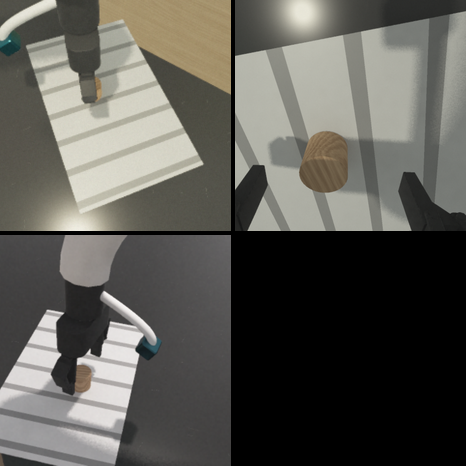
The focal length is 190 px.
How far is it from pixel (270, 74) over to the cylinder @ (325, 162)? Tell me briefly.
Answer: The segment joining pixel (270, 74) and the cylinder @ (325, 162) has a length of 82 mm.
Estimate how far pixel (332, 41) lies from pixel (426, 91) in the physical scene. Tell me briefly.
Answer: Pixel (332, 41) lies at a distance from pixel (426, 91) of about 84 mm.
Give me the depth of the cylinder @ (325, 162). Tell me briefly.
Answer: The z-distance from the camera to the cylinder @ (325, 162) is 141 mm.
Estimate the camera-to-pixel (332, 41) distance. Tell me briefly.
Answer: Looking through the camera, pixel (332, 41) is about 135 mm away.
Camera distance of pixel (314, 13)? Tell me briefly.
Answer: From where the picture was taken, pixel (314, 13) is about 128 mm away.
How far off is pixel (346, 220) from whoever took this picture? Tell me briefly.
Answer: The estimated depth of pixel (346, 220) from the camera is 229 mm.
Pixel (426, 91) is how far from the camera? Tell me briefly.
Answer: Pixel (426, 91) sits 155 mm from the camera.
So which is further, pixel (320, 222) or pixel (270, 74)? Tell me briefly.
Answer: Comparing pixel (320, 222) with pixel (270, 74), the object at greater depth is pixel (320, 222).
